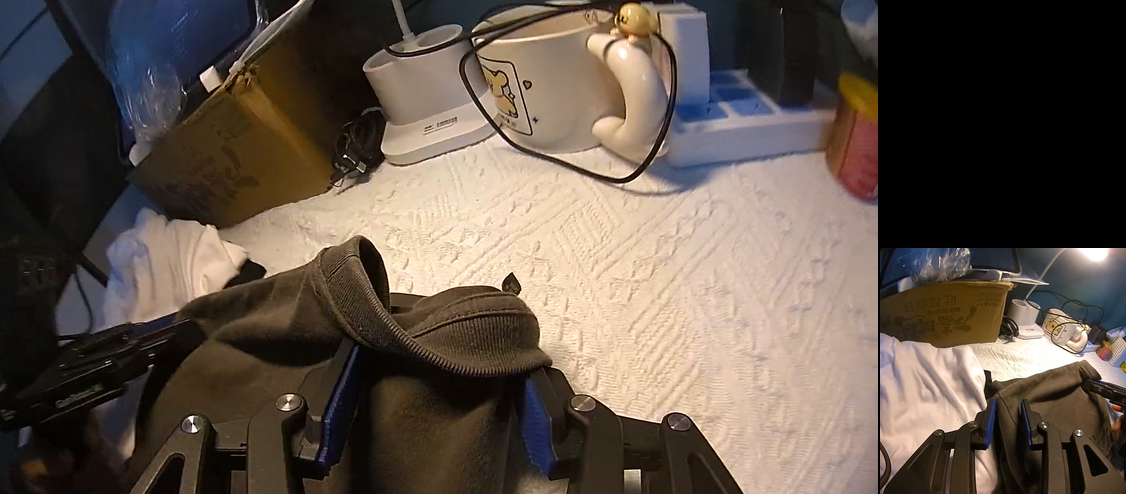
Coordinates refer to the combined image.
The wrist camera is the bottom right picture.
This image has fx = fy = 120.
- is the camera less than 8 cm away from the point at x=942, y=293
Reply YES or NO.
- NO
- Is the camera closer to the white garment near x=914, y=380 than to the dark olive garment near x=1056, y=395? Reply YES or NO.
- YES
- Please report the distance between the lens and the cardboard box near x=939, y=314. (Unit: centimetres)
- roughly 15 cm
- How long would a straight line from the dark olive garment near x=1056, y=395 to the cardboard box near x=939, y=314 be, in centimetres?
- roughly 21 cm
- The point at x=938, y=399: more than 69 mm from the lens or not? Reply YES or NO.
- YES
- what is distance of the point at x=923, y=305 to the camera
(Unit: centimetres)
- roughly 12 cm
